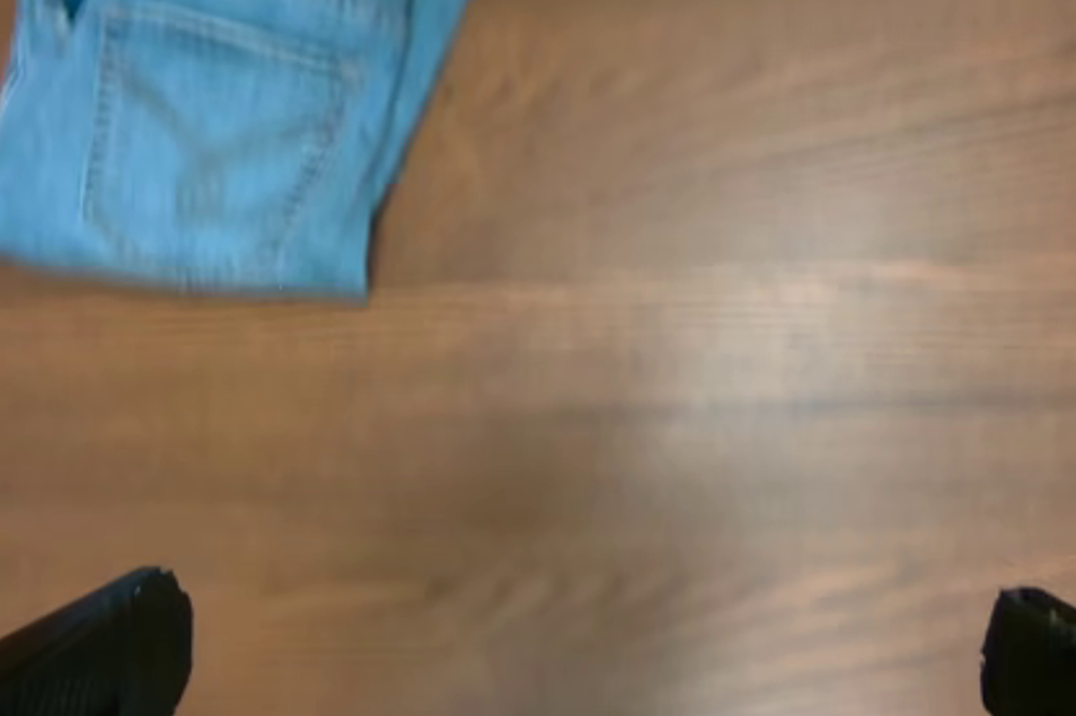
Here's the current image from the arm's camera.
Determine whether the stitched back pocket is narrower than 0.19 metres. yes
